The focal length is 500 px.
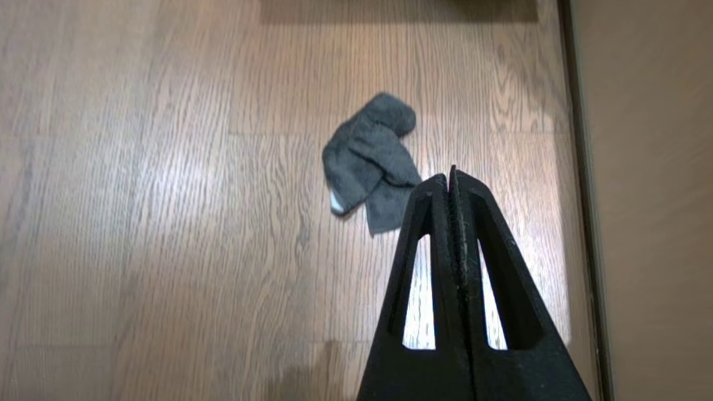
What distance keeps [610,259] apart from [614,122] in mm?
164

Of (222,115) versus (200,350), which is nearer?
(200,350)

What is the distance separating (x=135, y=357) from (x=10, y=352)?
16.4 cm

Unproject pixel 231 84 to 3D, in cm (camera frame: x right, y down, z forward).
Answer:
(-18.7, -17.4, 77.3)

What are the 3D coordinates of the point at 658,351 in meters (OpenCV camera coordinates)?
(0.294, 0.147, 0.455)

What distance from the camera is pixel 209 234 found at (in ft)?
2.328

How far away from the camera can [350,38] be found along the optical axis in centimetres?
78.2

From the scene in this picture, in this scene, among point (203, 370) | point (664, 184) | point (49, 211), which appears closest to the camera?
point (664, 184)

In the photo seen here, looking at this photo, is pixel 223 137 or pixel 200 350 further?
pixel 223 137

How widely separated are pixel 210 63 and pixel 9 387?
0.513m

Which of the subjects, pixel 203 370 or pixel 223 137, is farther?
pixel 223 137

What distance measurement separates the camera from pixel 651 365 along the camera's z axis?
0.468m

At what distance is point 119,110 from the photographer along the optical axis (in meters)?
0.774

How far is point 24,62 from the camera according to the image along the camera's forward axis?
808mm

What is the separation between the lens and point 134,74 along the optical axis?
2.590 ft

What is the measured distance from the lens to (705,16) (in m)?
0.393

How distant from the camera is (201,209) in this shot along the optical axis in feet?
2.365

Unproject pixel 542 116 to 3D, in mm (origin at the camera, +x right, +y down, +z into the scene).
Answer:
(276, -126, 723)

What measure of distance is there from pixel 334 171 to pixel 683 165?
0.425 meters

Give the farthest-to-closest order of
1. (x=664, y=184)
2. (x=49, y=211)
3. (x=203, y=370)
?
(x=49, y=211) > (x=203, y=370) > (x=664, y=184)

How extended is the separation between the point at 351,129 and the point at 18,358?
0.528 meters

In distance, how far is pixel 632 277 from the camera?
1.697 feet

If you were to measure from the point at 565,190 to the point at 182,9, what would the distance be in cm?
65.1
